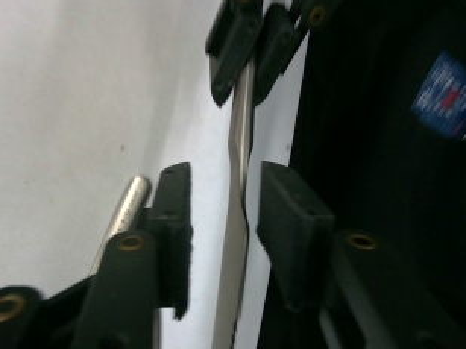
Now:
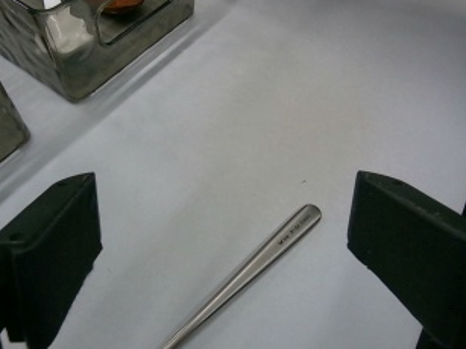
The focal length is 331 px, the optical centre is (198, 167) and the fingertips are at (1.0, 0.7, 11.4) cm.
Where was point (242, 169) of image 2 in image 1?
[49, 166]
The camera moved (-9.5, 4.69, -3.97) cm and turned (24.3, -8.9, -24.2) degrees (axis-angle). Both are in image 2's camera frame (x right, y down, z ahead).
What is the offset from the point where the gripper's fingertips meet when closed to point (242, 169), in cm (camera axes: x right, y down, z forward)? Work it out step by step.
Same point in image 1: (49, 166)
Lens distortion: small
Without the rotation = (49, 166) rotated by (-24.3, 8.9, 24.2) degrees = (84, 253)
Disparity in x = 84 - 242 = -158 px
Pixels from centre = 84 - 198 = -114 px
Depth = (focal length · move right - pixels from centre · move ahead) / disparity = (331 · (-9.5) - (-114) · (-3.97)) / (-158) = (-3144.5 - 452.58) / (-158) = -3597.08 / (-158) = 22.8 cm
Right of the camera = (x - centre x) · depth / focal length = (242 - 198) · 22.8 / 331 = 3.0 cm
Down from the camera = (y - centre y) · depth / focal length = (169 - 167) · 22.8 / 331 = 0.1 cm
From the fingertips = (right, down, depth) - fingertips = (3.0, 0.1, 22.8) - (1.0, 0.7, 11.4) = (2.0, -0.6, 11.4) cm
Between the fingers? no
